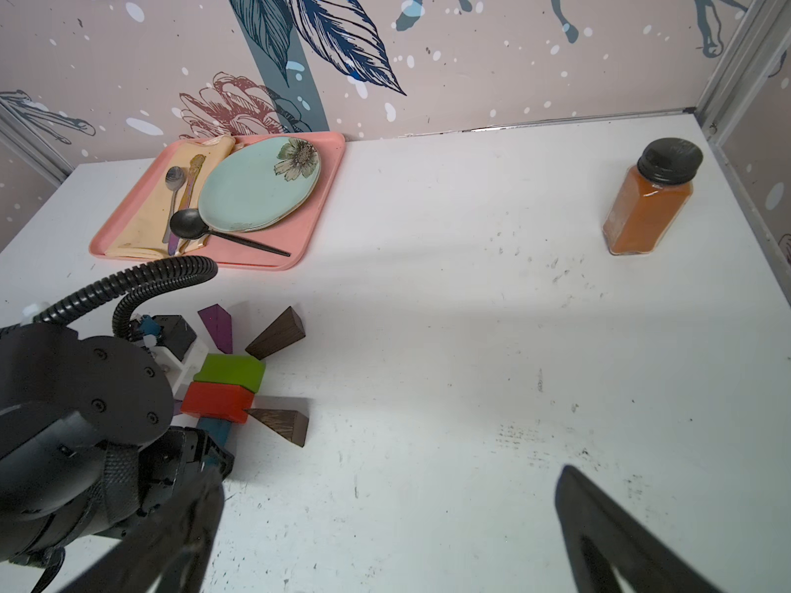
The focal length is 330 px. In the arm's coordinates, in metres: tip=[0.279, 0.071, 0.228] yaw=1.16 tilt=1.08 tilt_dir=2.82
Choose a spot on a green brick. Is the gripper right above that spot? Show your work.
Green brick: pixel (229, 369)
Where the gripper would land: (435, 521)
Error right in the image ≈ -0.203 m
Error up in the image ≈ 0.124 m
Image right, in the arm's axes = (cos(yaw), sin(yaw)) = (cos(1.16), sin(1.16)) = (0.399, 0.917)
Image up, in the arm's axes = (-sin(yaw), cos(yaw)) = (-0.917, 0.399)
Move = error right * image right + error up * image up = -0.203 * (0.399, 0.917) + 0.124 * (-0.917, 0.399) = (-0.195, -0.137) m
New position = tip + move = (0.279, 0.071) + (-0.195, -0.137) = (0.084, -0.066) m
Length of the move = sqrt((-0.195)^2 + (-0.137)^2) = 0.238 m
Lined up (within 0.02 m)? 0.238 >= 0.02, so no
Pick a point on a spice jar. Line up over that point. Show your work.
Spice jar: pixel (654, 194)
Where the gripper would land: (435, 521)
Error right in the image ≈ 0.213 m
Error up in the image ≈ 0.223 m
Image right, in the arm's axes = (cos(yaw), sin(yaw)) = (cos(1.16), sin(1.16)) = (0.399, 0.917)
Image up, in the arm's axes = (-sin(yaw), cos(yaw)) = (-0.917, 0.399)
Move = error right * image right + error up * image up = 0.213 * (0.399, 0.917) + 0.223 * (-0.917, 0.399) = (-0.120, 0.284) m
New position = tip + move = (0.279, 0.071) + (-0.120, 0.284) = (0.159, 0.355) m
Length of the move = sqrt((-0.120)^2 + 0.284^2) = 0.308 m
Lined up before the move (within 0.02 m)? 0.308 >= 0.02, so no
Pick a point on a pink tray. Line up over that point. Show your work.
Pink tray: pixel (288, 235)
Where the gripper would land: (435, 521)
Error right in the image ≈ -0.182 m
Error up in the image ≈ 0.316 m
Image right, in the arm's axes = (cos(yaw), sin(yaw)) = (cos(1.16), sin(1.16)) = (0.399, 0.917)
Image up, in the arm's axes = (-sin(yaw), cos(yaw)) = (-0.917, 0.399)
Move = error right * image right + error up * image up = -0.182 * (0.399, 0.917) + 0.316 * (-0.917, 0.399) = (-0.362, -0.041) m
New position = tip + move = (0.279, 0.071) + (-0.362, -0.041) = (-0.083, 0.030) m
Length of the move = sqrt((-0.362)^2 + (-0.041)^2) = 0.364 m
Lined up before the move (within 0.02 m)? 0.364 >= 0.02, so no
